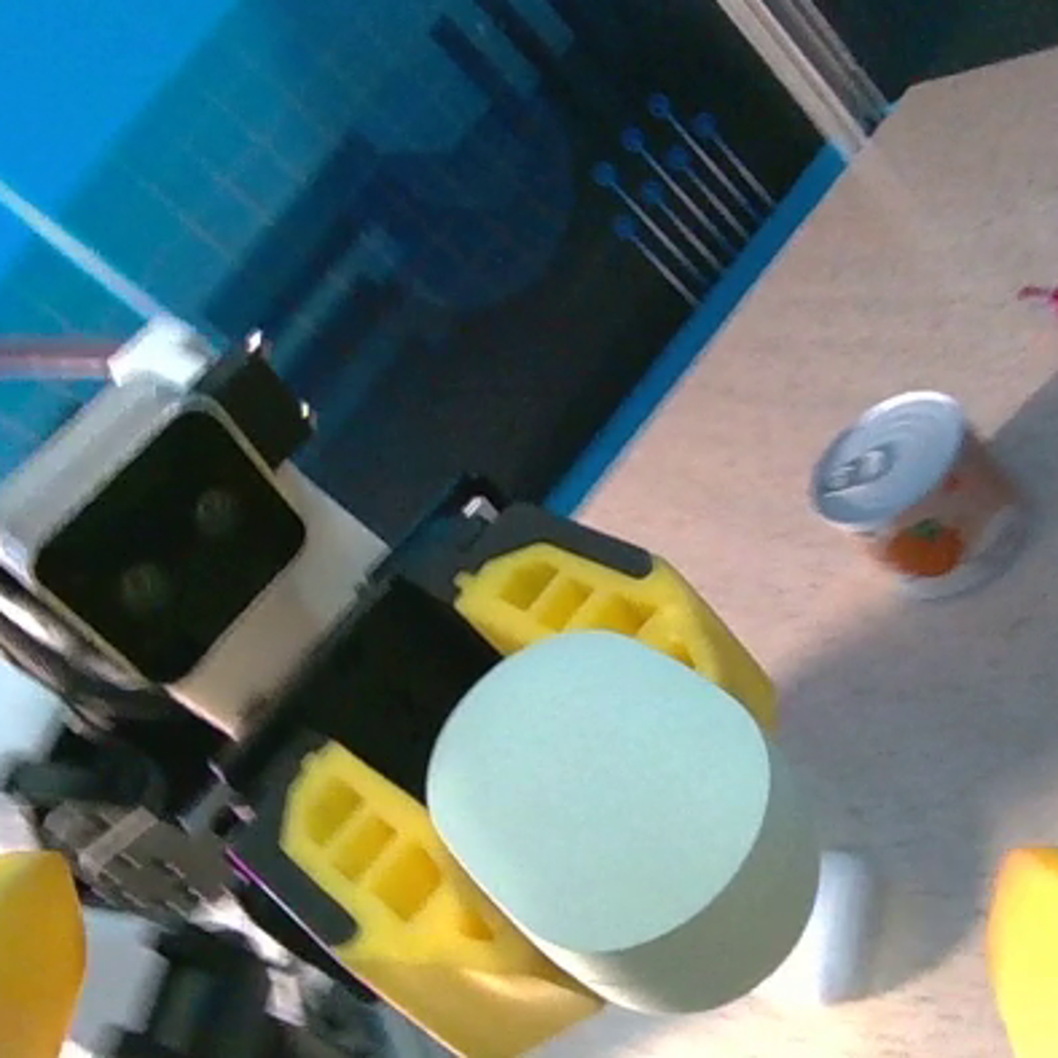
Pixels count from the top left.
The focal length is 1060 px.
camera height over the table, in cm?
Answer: 34.5
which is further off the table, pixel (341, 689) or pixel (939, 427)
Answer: pixel (341, 689)
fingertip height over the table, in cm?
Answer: 28.7
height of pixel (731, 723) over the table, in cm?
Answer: 25.8
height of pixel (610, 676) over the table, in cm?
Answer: 26.3
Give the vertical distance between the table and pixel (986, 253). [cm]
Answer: 0.0
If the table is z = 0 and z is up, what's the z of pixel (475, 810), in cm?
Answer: 26.7
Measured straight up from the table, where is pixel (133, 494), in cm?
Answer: 32.3
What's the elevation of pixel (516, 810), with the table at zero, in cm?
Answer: 26.6
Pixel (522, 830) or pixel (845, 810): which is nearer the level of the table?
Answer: pixel (845, 810)
